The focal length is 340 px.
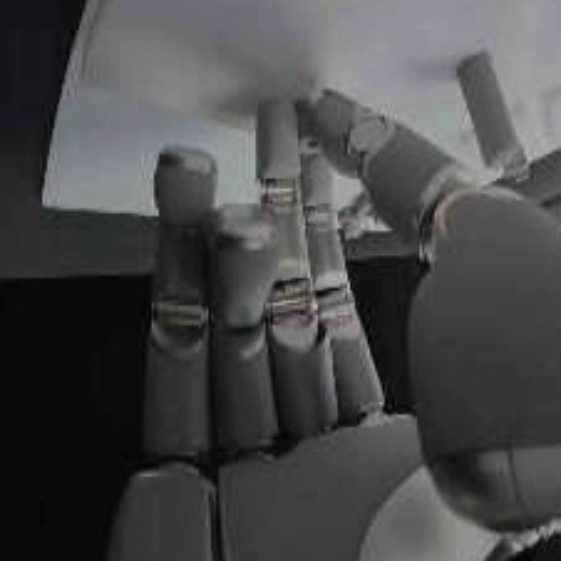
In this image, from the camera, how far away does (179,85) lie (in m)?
0.103

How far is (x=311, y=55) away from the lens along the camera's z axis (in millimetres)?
99

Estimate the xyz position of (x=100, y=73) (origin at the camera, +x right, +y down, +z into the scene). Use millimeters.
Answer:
(-58, -47, 90)

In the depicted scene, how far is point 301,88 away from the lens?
4.48 inches

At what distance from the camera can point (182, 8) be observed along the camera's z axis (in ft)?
0.248

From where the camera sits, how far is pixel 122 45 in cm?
8.3

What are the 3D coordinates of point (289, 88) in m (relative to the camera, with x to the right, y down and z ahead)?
(0.001, -0.055, 0.113)

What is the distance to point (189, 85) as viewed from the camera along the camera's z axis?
0.339 feet

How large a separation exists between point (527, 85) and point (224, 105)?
16.9 cm

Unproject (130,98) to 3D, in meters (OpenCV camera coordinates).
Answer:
(-0.054, -0.047, 0.105)

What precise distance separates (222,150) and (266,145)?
4.9 centimetres

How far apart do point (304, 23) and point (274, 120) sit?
0.033m

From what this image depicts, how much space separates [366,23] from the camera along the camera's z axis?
8.8 cm

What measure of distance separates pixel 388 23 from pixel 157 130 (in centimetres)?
9.5

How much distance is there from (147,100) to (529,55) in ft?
0.568

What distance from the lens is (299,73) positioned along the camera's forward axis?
106mm

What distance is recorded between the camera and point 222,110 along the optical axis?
118 mm

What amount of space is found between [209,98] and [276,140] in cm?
2.7
